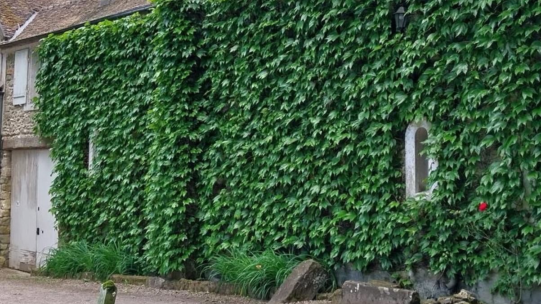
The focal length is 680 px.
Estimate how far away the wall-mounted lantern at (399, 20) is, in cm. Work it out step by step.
Edges: (401, 5), (401, 32)
Physical size ≈ 33.5 cm
Size in pixels = 32 − 5 = 27 px
Depth = focal length × physical size / size in pixels = 680 × 33.5 / 27 = 843.7 cm
